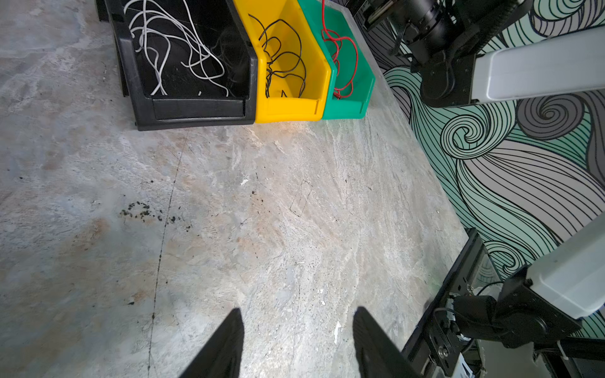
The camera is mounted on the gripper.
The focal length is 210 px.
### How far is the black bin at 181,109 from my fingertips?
20.4 cm

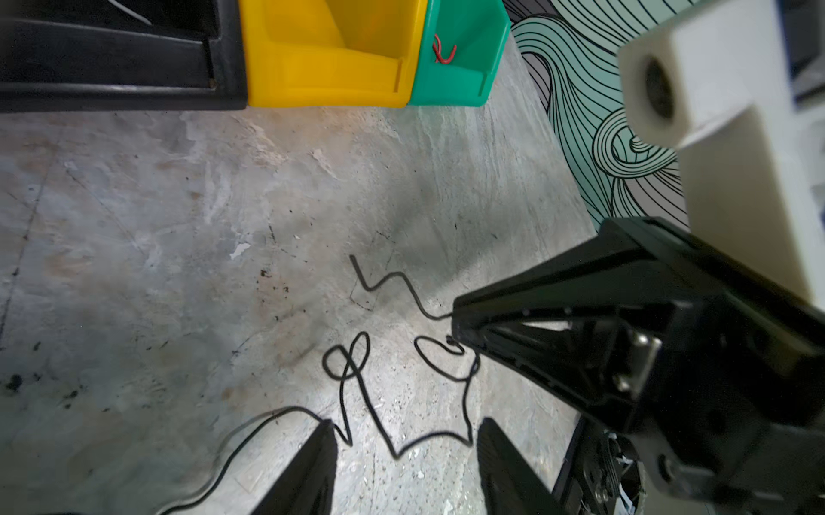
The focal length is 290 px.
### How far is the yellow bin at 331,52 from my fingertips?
18.5 cm

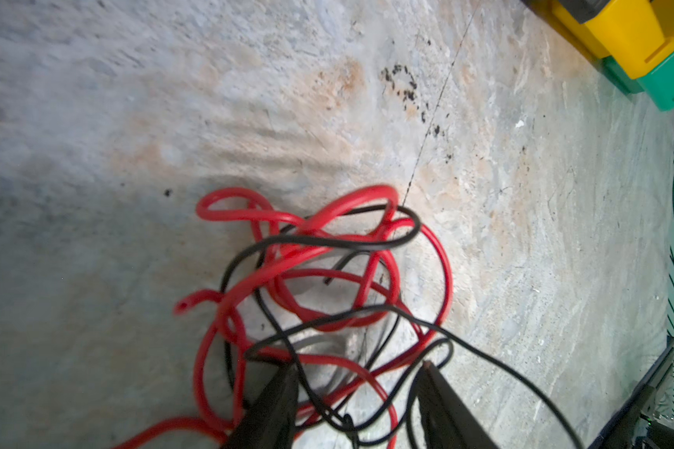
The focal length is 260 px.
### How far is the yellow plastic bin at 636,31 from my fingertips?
28.8 cm

